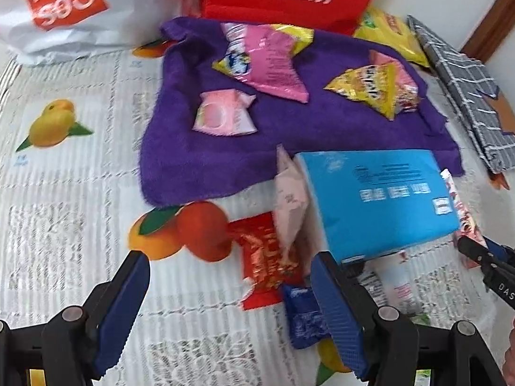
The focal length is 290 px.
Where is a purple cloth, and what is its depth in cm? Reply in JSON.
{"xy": [186, 165], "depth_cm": 21.8}
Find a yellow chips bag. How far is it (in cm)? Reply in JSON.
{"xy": [377, 27], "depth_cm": 37.9}
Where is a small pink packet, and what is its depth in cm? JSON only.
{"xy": [223, 110], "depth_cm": 25.3}
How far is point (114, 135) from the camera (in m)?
0.261
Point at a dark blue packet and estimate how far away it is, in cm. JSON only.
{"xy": [306, 324], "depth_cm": 18.7}
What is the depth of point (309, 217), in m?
0.198
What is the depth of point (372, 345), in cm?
6.4
